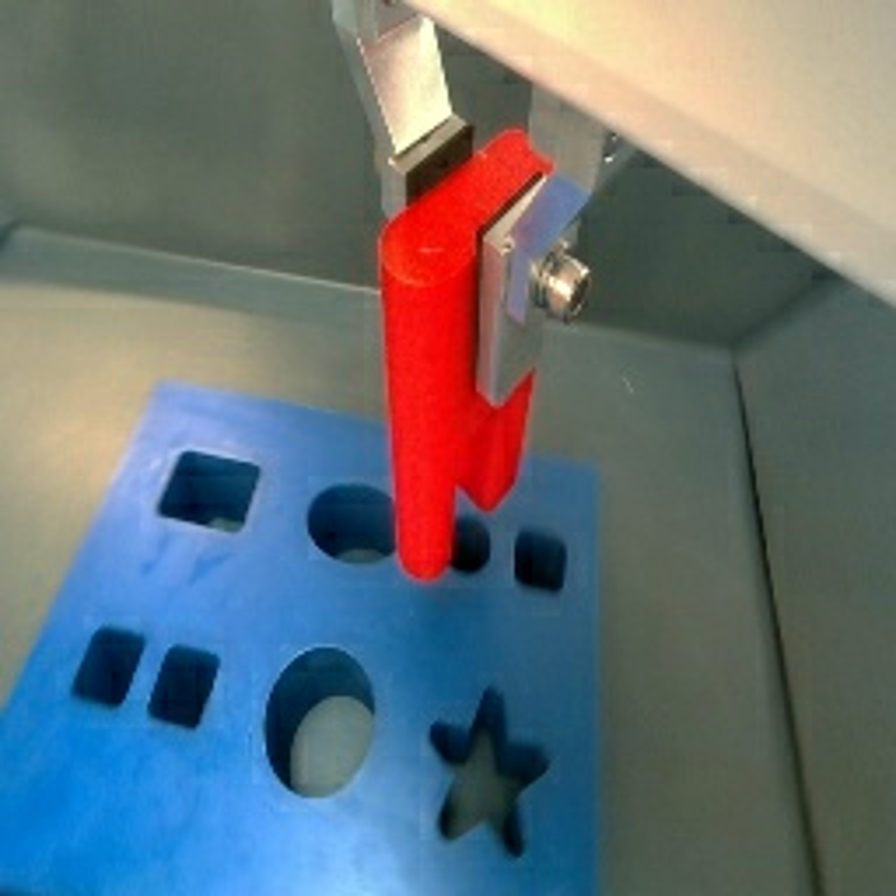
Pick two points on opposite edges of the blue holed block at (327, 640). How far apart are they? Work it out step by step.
True size: about 22.9 cm
Endpoints: (40, 640), (596, 640)
Size in the image = 596 - 40 = 556 px
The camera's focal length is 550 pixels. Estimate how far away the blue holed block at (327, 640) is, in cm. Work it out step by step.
Depth = focal length * true size / size in the image = 550 * 22.9 / 556 = 22.7 cm
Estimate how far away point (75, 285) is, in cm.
38.4
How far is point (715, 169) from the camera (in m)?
0.07
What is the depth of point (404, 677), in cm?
22.0
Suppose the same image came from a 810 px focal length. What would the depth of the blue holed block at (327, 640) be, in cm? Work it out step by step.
Depth = focal length * true size / size in the image = 810 * 22.9 / 556 = 33.4 cm
